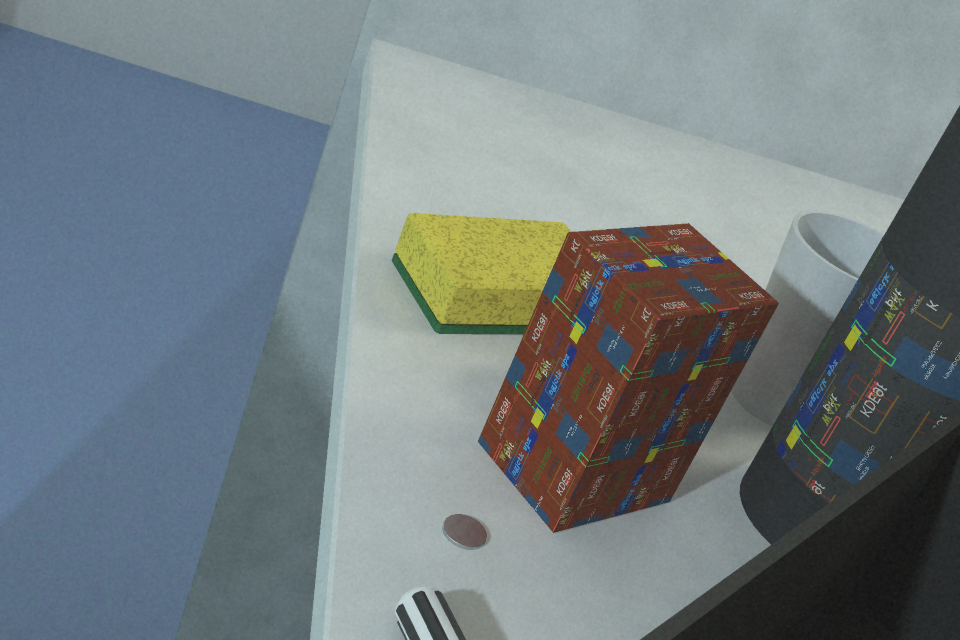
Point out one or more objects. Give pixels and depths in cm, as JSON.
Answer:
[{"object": "box", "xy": [622, 371], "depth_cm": 56.6}, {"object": "coin", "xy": [464, 531], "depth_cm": 59.0}]

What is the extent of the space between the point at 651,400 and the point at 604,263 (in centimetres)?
6.6

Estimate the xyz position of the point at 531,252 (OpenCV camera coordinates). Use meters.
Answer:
(0.029, -0.038, 0.754)

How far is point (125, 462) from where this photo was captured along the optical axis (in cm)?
190.4

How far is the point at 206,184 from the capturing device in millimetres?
2607

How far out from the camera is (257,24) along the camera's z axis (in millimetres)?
2869

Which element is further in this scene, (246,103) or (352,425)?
(246,103)

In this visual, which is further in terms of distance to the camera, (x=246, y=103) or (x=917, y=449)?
(x=246, y=103)

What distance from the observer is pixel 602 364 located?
0.575m

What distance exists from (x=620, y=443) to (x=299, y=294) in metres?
0.605

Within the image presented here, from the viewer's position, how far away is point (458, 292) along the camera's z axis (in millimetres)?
702

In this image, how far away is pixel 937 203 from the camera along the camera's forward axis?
0.573 m

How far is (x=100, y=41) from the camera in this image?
2.895 metres

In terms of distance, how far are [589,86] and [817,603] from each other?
1.867 ft

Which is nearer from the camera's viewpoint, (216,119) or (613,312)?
(613,312)

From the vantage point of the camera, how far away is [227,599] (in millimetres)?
1356

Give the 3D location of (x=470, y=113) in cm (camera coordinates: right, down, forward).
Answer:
(-0.7, -15.1, 96.8)

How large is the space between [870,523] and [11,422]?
5.185 feet
